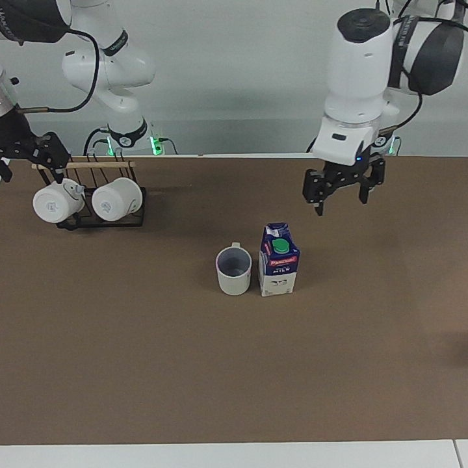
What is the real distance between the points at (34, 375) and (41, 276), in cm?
24.9
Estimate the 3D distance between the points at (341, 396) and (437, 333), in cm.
27.7
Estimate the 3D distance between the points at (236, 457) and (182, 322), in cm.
30.5
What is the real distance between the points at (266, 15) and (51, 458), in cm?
151.9
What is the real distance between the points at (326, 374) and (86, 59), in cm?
100.8
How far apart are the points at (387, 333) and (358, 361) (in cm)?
10.2
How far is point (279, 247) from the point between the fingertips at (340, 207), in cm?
14.9
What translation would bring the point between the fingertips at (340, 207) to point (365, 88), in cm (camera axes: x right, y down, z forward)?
-1.5, -14.5, -23.1
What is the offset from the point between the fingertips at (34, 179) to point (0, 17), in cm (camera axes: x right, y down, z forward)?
7.1, -17.9, -20.4
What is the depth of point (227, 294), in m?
0.961
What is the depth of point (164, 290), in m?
0.973
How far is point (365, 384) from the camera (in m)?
0.853
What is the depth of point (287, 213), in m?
1.118
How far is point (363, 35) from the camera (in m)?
0.505
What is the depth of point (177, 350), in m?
0.886
